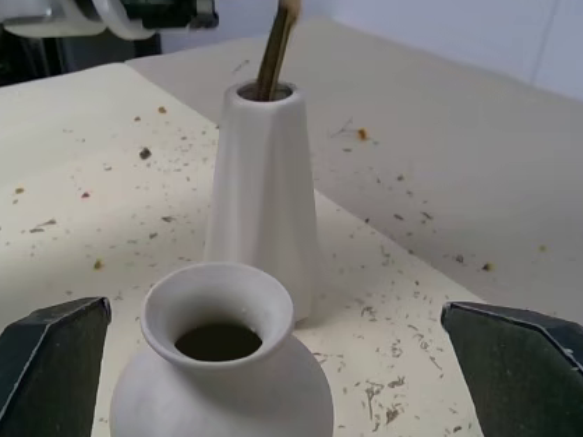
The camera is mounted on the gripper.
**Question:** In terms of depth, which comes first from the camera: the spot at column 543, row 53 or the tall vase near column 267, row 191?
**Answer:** The tall vase near column 267, row 191, by the look of it.

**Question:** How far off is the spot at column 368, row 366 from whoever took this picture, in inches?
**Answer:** The spot at column 368, row 366 sits about 13.0 in away.

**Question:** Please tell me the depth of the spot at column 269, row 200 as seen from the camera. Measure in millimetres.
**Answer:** About 302 mm.

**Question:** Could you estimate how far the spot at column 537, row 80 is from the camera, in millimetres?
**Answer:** The spot at column 537, row 80 sits about 694 mm away.

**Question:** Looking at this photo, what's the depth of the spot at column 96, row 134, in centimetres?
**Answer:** I'd estimate 58.2 cm.

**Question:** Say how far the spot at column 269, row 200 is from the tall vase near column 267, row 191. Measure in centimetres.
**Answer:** About 0.5 cm, straight-line.

